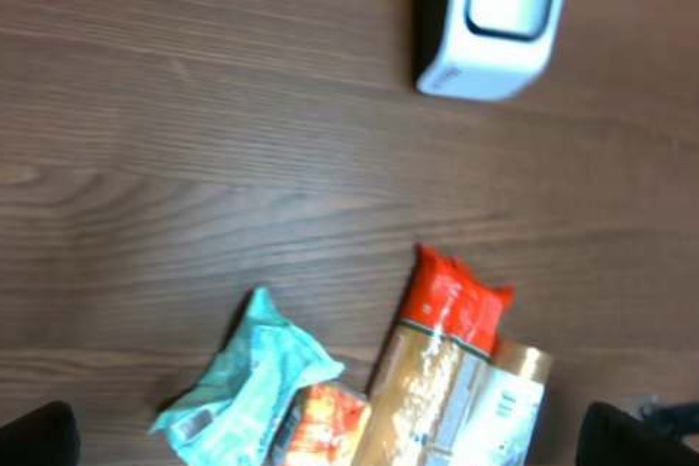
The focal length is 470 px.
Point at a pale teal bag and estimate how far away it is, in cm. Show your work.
Pixel: (220, 426)
Endpoints: (187, 463), (300, 328)
Size in the image = √((300 − 187)² + (463 − 328)²) = 176 px
Actual size ≈ 12.1 cm
Depth = focal length × actual size / size in the image = 470 × 12.1 / 176 = 32.3 cm
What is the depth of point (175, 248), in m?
0.340
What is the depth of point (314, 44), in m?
0.369
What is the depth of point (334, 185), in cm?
37.3
